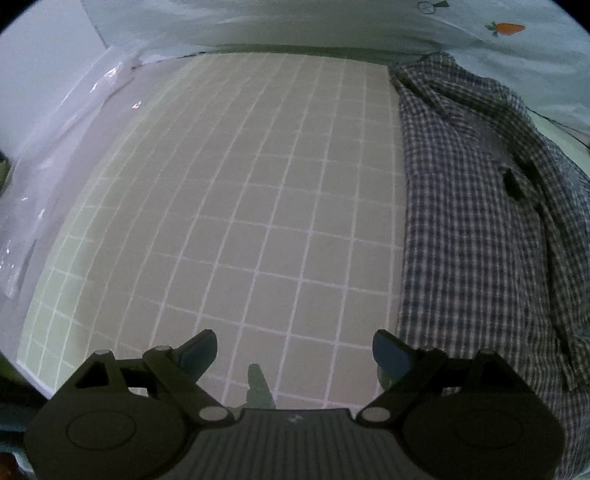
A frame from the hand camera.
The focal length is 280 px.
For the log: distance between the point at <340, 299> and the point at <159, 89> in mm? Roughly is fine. 480mm
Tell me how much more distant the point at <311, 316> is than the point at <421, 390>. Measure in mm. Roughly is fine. 141mm
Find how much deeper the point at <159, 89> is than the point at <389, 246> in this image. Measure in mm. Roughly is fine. 155mm
